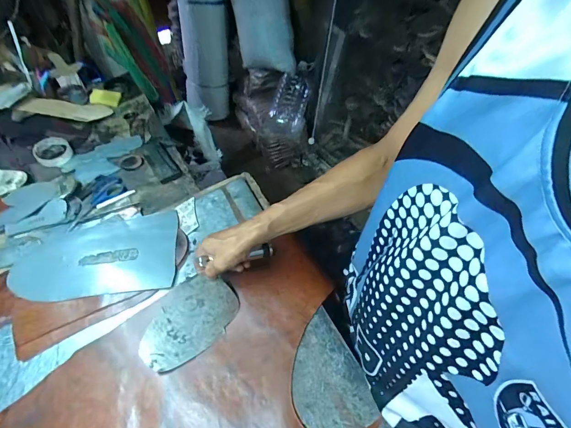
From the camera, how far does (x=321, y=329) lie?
0.513 meters

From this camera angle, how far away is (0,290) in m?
0.591

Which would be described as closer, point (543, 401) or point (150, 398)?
point (543, 401)

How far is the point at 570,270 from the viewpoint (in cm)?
18.1

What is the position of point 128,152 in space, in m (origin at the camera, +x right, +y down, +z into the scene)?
(-0.416, -0.163, 0.860)

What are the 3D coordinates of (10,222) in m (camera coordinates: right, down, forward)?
(-0.608, 0.020, 0.717)

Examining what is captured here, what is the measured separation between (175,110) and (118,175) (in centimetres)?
48.1

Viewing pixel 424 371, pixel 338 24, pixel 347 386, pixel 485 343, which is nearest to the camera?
pixel 485 343

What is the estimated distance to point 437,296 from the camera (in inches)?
11.51

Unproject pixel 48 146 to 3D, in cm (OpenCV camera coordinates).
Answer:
(-63.6, -18.2, 87.1)

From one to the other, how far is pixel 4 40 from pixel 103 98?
38.2 cm

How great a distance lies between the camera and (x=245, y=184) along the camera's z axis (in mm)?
691

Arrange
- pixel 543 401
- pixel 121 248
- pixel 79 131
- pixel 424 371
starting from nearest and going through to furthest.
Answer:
1. pixel 543 401
2. pixel 424 371
3. pixel 121 248
4. pixel 79 131

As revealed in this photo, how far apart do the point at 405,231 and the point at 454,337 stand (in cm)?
10.5

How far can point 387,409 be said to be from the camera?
1.330ft

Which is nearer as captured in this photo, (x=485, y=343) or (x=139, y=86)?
(x=485, y=343)

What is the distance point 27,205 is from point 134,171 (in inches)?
9.41

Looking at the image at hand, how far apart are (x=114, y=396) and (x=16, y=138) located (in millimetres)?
814

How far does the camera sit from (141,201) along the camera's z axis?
0.736 meters

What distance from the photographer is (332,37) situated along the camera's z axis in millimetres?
1602

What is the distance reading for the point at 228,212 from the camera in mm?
658

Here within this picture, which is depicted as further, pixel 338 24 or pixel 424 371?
pixel 338 24

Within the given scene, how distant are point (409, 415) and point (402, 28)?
157.6cm
